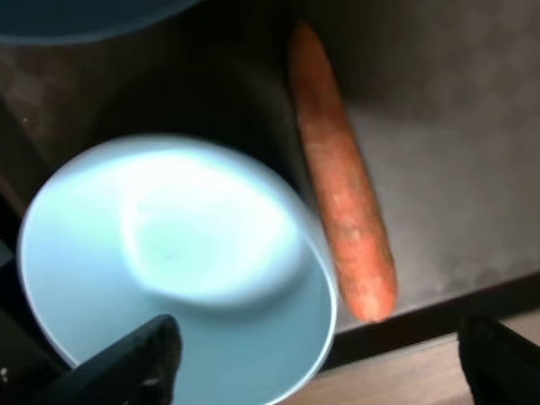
After swapping the positions of the light-blue cup at (171, 230) and the carrot at (356, 232) in an editor, which side of the light-blue cup at (171, 230) is the carrot at (356, 232) on, right or left?
A) left B) right

A) left

If a bug swapped left and right in a detector, which object would it wrongly call the left one, the carrot at (356, 232) or the light-blue cup at (171, 230)?
A) the light-blue cup B) the carrot

B) the carrot

